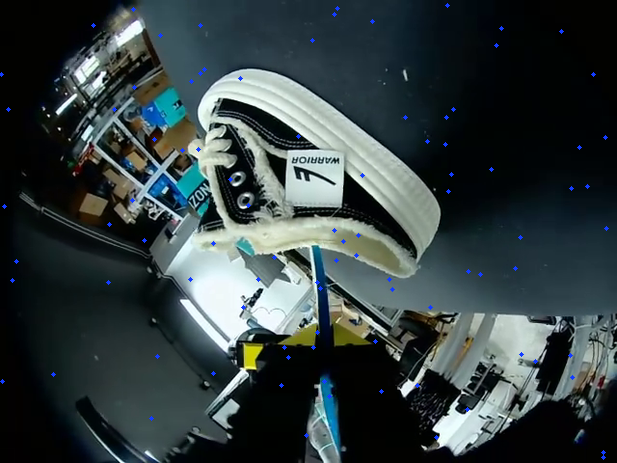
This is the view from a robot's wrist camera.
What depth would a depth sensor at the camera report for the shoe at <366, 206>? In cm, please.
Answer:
about 11.9 cm
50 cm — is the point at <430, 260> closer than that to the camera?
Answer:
yes
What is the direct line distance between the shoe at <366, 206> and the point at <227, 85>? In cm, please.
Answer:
about 15.1 cm
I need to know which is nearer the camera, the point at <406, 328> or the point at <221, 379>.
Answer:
the point at <406, 328>
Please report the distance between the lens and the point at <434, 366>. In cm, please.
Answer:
about 126.6 cm
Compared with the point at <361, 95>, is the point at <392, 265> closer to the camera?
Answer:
no
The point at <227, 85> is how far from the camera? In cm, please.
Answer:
about 11.4 cm
